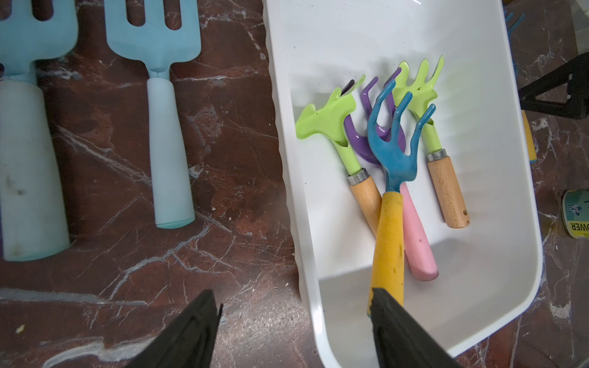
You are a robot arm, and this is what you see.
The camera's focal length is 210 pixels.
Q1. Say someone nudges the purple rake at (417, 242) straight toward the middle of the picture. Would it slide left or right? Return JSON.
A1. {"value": "left"}

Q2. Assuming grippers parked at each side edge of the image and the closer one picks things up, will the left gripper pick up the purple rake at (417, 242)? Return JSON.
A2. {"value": "no"}

